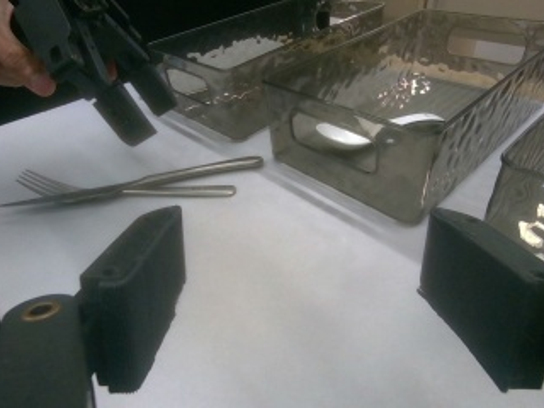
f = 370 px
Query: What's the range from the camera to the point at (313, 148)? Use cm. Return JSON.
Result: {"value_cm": 30.0}
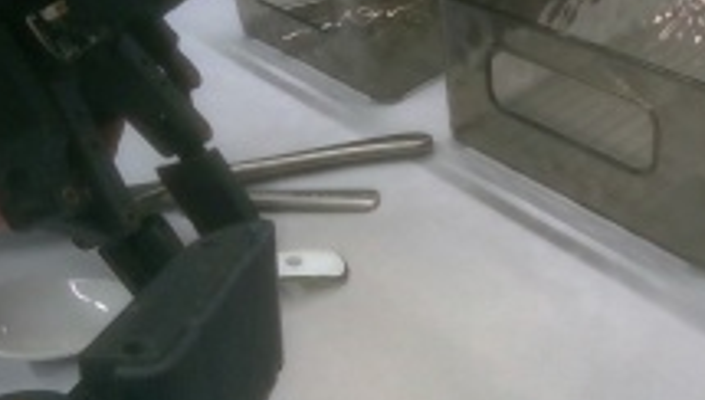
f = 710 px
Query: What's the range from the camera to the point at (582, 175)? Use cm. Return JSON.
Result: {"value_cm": 28.0}
